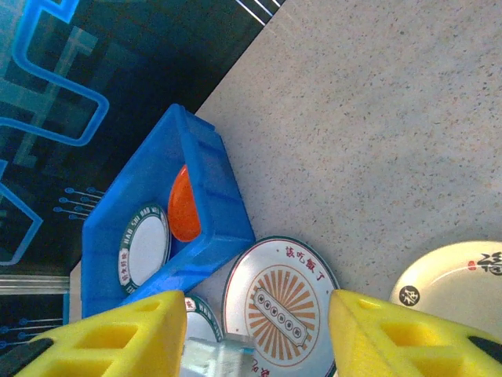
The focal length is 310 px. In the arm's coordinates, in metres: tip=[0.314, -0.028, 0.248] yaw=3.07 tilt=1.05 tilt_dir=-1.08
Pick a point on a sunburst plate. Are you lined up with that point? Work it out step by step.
Sunburst plate: at (278, 302)
Spot straight below the gripper: (451, 305)
Gap right in the picture ≈ -0.179 m
Gap up in the picture ≈ 0.006 m
Picture right, in the arm's axes = (cos(yaw), sin(yaw)) = (cos(3.07), sin(3.07)) = (-0.997, 0.072)
Picture up, in the arm's axes = (-sin(yaw), cos(yaw)) = (-0.072, -0.997)
Move = gap right * picture right + gap up * picture up = -0.179 * (-0.997, 0.072) + 0.006 * (-0.072, -0.997) = (0.178, -0.019) m
Goal = tip + move = (0.314, -0.028) + (0.178, -0.019) = (0.492, -0.047) m
Distance to move = sqrt(0.178^2 + (-0.019)^2) = 0.179 m
Lined up (within 0.02 m)? 0.179 >= 0.02, so no
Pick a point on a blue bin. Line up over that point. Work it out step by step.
Blue bin: at (208, 204)
Spot straight below the gripper: (451, 305)
Gap right in the picture ≈ -0.213 m
Gap up in the picture ≈ 0.118 m
Picture right, in the arm's axes = (cos(yaw), sin(yaw)) = (cos(3.07), sin(3.07)) = (-0.997, 0.072)
Picture up, in the arm's axes = (-sin(yaw), cos(yaw)) = (-0.072, -0.997)
Move = gap right * picture right + gap up * picture up = -0.213 * (-0.997, 0.072) + 0.118 * (-0.072, -0.997) = (0.204, -0.133) m
Goal = tip + move = (0.314, -0.028) + (0.204, -0.133) = (0.518, -0.161) m
Distance to move = sqrt(0.204^2 + (-0.133)^2) = 0.244 m
Already lined up (within 0.02 m)? 0.244 >= 0.02, so no
